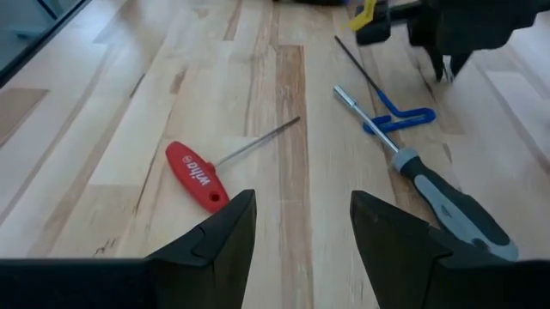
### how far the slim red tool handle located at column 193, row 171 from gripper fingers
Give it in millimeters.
128 millimeters

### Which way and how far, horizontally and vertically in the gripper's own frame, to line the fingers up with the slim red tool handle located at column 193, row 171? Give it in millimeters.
76 millimeters left, 30 millimeters down

